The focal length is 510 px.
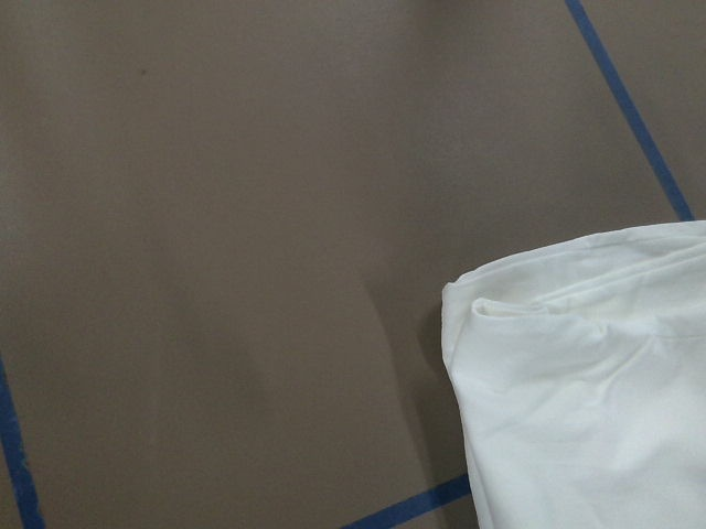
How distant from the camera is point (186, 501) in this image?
0.858 ft

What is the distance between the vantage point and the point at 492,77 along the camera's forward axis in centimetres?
32.4

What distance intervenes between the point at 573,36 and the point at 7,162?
0.356 m

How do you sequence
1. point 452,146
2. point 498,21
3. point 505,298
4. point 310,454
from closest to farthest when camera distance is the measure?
point 310,454 < point 505,298 < point 452,146 < point 498,21

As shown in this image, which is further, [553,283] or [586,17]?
[586,17]

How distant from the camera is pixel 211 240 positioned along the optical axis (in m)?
0.290

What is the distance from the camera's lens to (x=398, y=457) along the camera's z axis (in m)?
0.271

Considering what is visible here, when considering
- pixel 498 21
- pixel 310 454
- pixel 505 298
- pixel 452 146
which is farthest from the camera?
pixel 498 21

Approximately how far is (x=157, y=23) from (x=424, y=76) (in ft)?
0.554

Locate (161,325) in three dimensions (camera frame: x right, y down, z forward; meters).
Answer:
(-0.104, 0.032, 0.279)

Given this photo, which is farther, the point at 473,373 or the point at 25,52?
the point at 25,52

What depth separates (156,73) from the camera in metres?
0.310

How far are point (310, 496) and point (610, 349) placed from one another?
0.602 ft

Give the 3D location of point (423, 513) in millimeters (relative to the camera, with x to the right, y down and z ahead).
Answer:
(36, 128, 267)

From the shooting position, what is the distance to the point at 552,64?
1.081 ft

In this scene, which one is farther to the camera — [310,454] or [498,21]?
[498,21]

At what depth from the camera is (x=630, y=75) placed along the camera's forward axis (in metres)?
0.332

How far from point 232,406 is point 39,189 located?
16.5cm

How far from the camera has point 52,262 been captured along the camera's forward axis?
11.12 inches

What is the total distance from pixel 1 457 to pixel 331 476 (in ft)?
0.554

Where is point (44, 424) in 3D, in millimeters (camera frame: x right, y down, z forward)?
(-160, 82, 265)

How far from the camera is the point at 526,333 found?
0.940ft

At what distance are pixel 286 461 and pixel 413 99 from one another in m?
0.223
